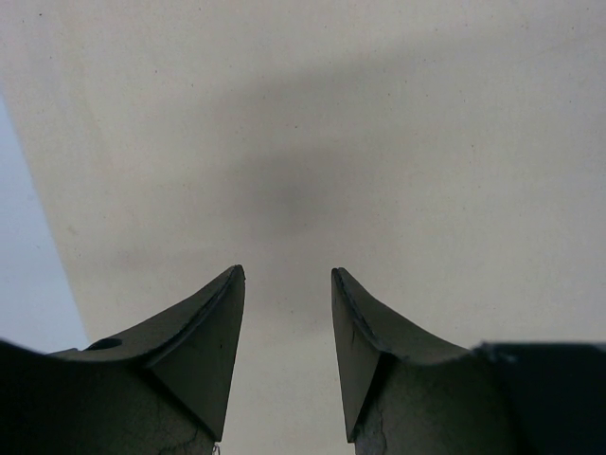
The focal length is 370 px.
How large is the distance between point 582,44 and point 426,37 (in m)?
0.082

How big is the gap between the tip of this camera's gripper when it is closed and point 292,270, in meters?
0.072

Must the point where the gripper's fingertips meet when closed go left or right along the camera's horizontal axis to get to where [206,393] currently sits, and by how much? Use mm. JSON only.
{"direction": "left", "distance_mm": 18}

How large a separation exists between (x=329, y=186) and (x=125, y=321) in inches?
5.88

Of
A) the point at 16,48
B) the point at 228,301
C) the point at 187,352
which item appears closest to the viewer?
the point at 187,352

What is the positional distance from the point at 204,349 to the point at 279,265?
13.1cm

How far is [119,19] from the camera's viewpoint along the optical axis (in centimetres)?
18.4

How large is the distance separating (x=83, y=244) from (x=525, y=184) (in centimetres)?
25.6

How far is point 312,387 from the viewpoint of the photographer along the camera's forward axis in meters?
0.242

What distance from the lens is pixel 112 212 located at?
0.210 m

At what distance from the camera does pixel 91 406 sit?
0.049 meters

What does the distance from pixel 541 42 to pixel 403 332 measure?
0.623 feet

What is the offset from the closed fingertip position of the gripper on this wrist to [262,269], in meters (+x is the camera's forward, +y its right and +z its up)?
(0.071, -0.018, -0.005)

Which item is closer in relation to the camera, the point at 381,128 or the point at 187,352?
the point at 187,352

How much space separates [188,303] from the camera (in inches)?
4.02

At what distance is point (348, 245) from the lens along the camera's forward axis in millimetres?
217

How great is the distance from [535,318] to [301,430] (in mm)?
169

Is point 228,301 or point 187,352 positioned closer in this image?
point 187,352

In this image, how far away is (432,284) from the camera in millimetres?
225

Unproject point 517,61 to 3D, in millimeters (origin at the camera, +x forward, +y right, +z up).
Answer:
(192, 113, 89)

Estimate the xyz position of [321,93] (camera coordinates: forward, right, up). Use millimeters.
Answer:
(195, 11, 73)

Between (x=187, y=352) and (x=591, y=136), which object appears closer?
(x=187, y=352)

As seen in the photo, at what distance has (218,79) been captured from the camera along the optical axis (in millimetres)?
192

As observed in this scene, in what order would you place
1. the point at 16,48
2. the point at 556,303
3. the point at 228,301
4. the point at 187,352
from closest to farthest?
the point at 187,352
the point at 228,301
the point at 16,48
the point at 556,303

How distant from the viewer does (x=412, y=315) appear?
0.230 meters

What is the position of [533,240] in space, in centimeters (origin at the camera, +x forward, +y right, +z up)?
(21.8, 13.8, -0.5)

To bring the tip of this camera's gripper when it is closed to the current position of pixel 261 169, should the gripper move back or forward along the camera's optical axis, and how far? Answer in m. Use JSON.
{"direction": "forward", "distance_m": 0.056}
